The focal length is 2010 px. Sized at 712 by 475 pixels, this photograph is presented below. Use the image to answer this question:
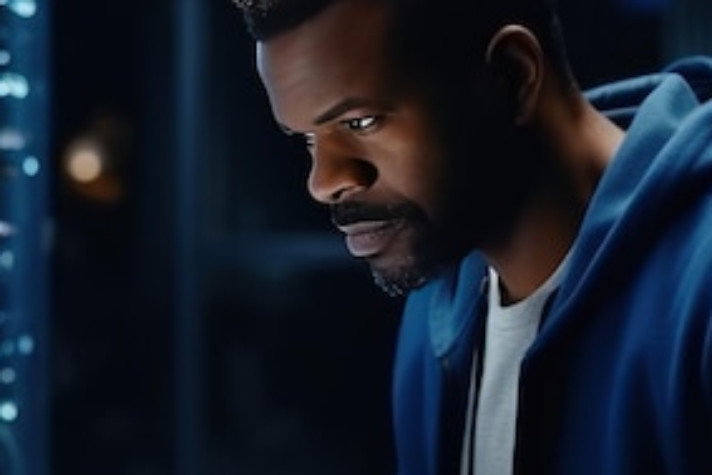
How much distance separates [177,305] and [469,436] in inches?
156

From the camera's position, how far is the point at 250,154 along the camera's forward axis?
618 cm

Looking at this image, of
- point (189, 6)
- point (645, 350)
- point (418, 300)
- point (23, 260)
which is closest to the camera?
point (645, 350)

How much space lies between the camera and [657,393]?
161 centimetres

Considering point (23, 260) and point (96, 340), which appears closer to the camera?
point (23, 260)

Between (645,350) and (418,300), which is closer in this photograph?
(645,350)

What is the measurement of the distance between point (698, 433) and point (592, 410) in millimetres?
121

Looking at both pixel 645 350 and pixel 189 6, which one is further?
pixel 189 6

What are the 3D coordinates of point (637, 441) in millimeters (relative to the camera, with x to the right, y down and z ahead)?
(225, 163, 1613)

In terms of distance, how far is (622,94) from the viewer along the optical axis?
1959mm

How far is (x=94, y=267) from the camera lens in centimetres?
606

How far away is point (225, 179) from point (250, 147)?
0.55 ft

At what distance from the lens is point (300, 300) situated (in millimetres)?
6117

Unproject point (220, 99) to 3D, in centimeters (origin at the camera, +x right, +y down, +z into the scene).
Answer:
(-41, -41, 602)

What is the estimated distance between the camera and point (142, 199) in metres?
6.11

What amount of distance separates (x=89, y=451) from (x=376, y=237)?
4.48m

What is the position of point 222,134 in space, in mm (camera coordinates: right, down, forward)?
(-399, -309, 6019)

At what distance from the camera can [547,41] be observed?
5.77 feet

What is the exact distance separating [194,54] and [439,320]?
12.7 ft

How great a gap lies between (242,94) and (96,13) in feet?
1.67

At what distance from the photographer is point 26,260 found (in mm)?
3067

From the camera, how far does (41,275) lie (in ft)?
10.3

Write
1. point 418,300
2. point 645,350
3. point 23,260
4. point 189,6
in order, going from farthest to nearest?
point 189,6, point 23,260, point 418,300, point 645,350
